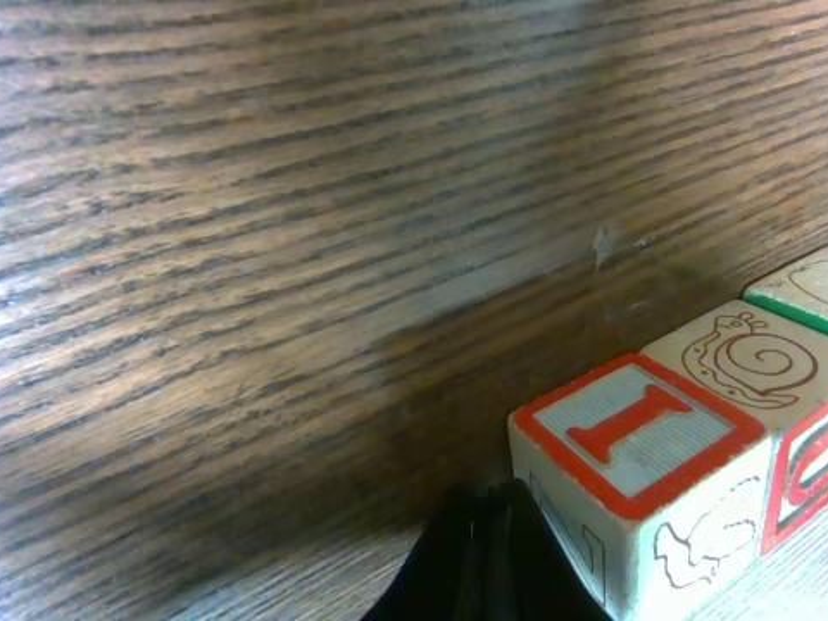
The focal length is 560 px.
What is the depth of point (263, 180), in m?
0.062
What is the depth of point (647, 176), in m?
0.091
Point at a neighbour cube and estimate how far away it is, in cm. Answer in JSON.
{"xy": [639, 454], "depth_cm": 8.2}
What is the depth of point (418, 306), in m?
0.078
